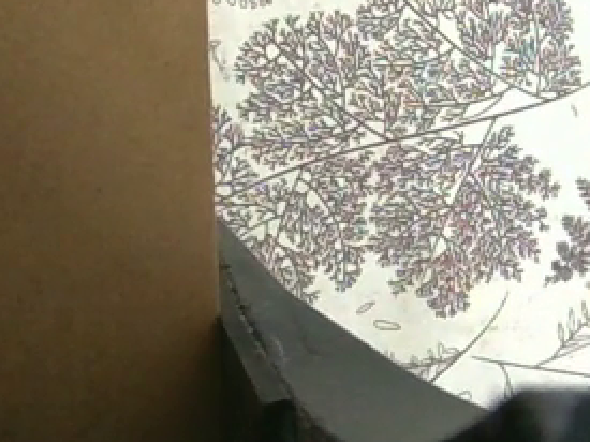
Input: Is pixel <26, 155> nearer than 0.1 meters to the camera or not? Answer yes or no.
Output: Yes
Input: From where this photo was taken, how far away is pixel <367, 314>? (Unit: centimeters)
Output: 27.9 centimeters
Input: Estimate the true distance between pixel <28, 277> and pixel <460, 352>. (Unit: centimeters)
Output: 22.4 centimeters
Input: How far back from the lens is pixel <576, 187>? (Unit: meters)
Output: 0.301 meters
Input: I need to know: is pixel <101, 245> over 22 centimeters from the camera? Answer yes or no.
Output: No
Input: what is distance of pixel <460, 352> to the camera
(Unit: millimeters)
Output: 299 millimeters
